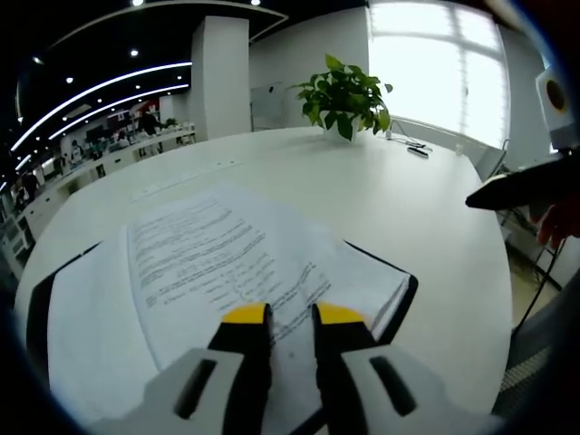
The camera sees the spot at pixel x=178, y=315 at a depth of 11 cm.
The spot at pixel x=159, y=342 has a depth from the camera of 9 cm.
In this image, the depth of the spot at pixel x=389, y=281 is roughly 13 cm.
